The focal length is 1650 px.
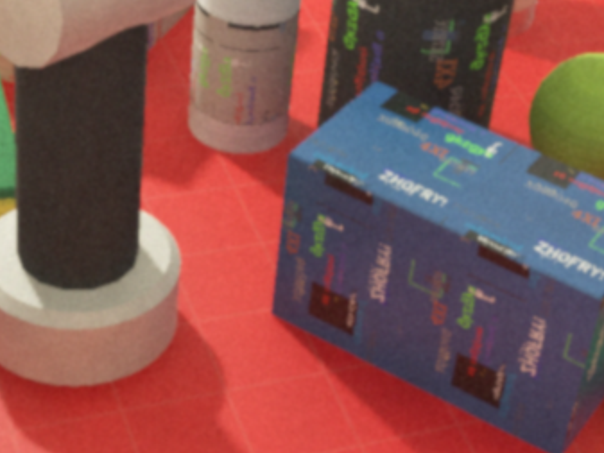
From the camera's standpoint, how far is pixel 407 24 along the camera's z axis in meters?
0.648

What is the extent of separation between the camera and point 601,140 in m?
0.677

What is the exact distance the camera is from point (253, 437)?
0.586m

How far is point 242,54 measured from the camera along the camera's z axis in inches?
26.83

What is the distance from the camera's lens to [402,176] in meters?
0.582

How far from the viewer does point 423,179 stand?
58.2 centimetres

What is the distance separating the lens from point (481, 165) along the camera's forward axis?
1.940ft

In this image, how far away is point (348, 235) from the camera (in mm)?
591

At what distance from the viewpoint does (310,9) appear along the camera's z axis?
81.0 centimetres
